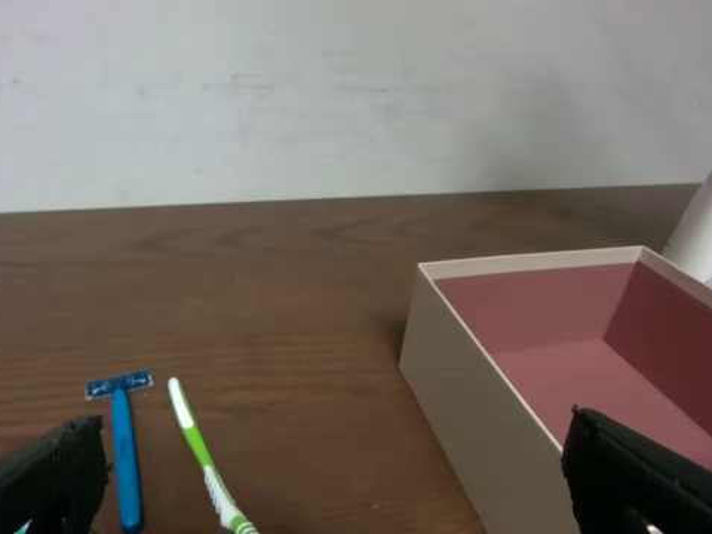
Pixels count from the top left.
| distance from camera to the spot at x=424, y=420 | 32.7 cm |
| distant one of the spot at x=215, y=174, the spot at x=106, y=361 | The spot at x=215, y=174 |
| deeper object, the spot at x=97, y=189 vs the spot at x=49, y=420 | The spot at x=97, y=189 |
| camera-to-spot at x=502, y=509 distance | 25.1 cm |
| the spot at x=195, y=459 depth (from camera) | 28.1 cm |
